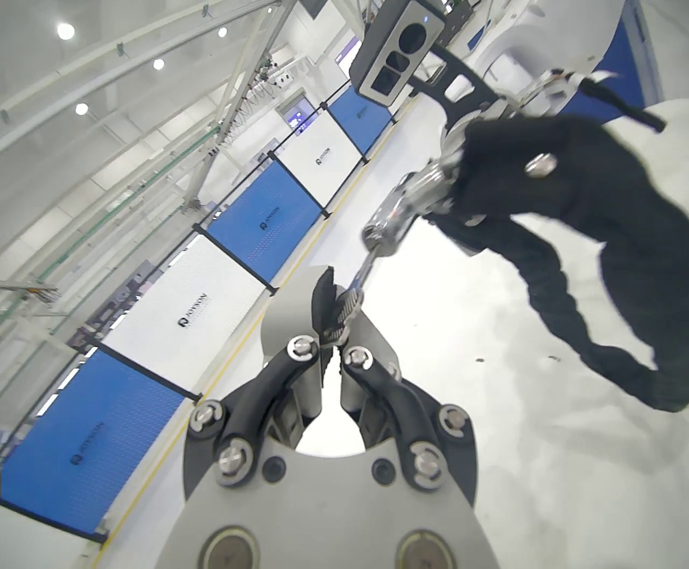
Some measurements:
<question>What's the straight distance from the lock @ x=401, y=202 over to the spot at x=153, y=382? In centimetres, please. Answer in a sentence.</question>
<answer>The distance from the lock @ x=401, y=202 to the spot at x=153, y=382 is 285.1 cm.</answer>
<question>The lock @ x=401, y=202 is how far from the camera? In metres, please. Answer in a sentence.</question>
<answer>In camera coordinates, the lock @ x=401, y=202 has a depth of 0.132 m.</answer>
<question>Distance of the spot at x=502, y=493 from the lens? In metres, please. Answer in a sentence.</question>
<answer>The spot at x=502, y=493 has a depth from the camera of 0.233 m.</answer>
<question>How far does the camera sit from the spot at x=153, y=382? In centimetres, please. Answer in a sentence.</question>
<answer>Seen from the camera, the spot at x=153, y=382 lies at a depth of 228.3 cm.</answer>
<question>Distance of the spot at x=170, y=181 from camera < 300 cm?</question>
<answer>nope</answer>
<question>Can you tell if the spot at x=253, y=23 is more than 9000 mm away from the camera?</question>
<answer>nope</answer>
